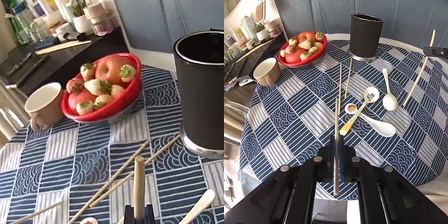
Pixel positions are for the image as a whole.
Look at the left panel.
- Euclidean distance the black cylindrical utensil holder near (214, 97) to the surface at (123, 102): 17.4 centimeters
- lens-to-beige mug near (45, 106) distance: 46.8 centimeters
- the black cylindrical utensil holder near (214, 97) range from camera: 24.9 centimeters
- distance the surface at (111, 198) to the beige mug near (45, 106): 24.7 centimeters
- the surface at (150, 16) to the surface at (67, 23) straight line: 32.7 centimeters
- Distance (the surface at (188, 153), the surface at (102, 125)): 18.3 centimeters
